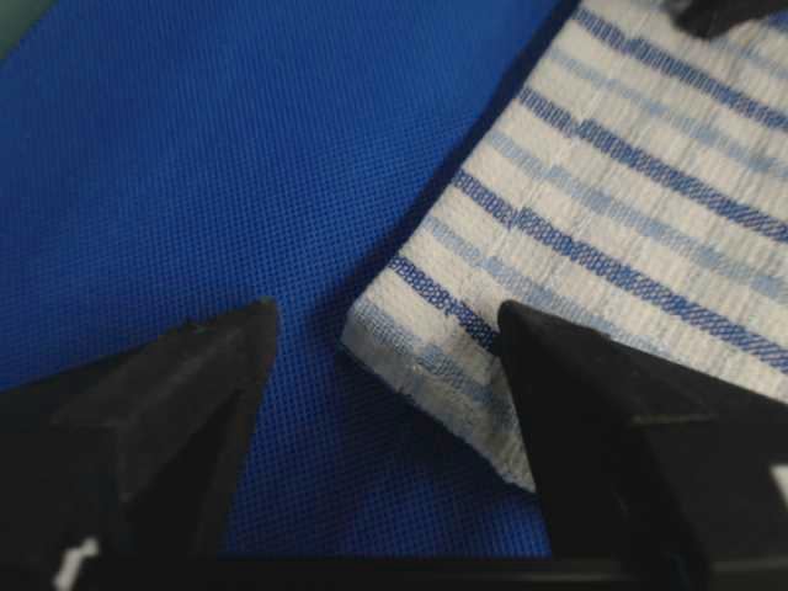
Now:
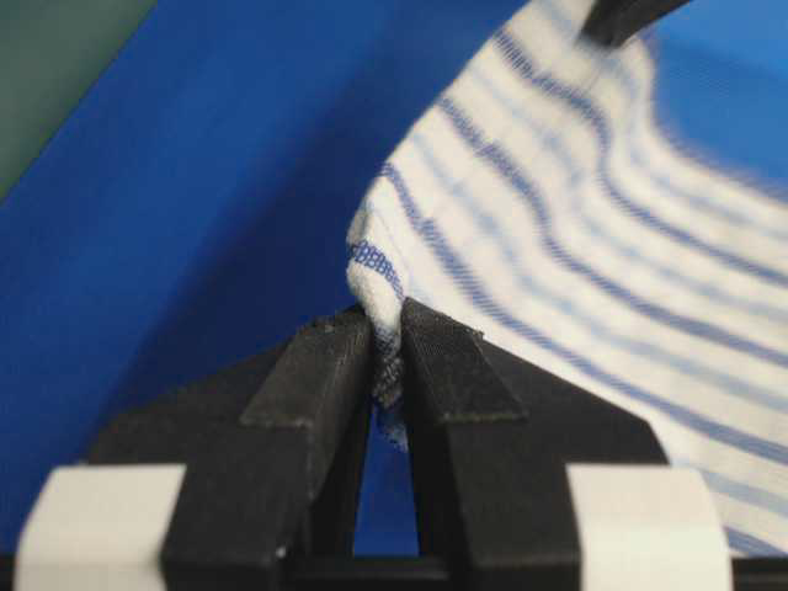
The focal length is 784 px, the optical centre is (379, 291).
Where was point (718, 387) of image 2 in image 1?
out of view
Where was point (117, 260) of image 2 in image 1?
[140, 198]
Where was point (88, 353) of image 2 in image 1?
[92, 329]
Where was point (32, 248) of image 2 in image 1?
[22, 170]
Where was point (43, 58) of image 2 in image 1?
out of view
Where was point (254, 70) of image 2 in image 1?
out of view
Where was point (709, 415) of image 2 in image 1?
out of view
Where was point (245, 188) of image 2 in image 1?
[323, 111]
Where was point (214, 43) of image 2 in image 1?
out of view
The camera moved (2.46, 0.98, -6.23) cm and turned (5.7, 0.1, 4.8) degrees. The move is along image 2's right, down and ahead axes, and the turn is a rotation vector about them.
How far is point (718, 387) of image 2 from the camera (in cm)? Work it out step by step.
Same point in image 1: out of view, so can't triangulate
Depth ≈ 19.6 cm
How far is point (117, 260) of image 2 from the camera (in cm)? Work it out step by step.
Same point in image 1: (140, 198)
Lens distortion: small
Without the rotation = (140, 198) rotated by (-5.7, -0.1, -4.8) degrees = (136, 297)
Parallax in y = 297 - 260 = 37 px
Pixels from centre = 297 - 291 = 6 px
Depth = (focal length × move down - pixels from centre × move ahead) / parallax = (784 × 0.98 - 6 × (-6.23)) / 37 = (768.32 - (-37.38)) / 37 = 805.7 / 37 = 21.8 cm
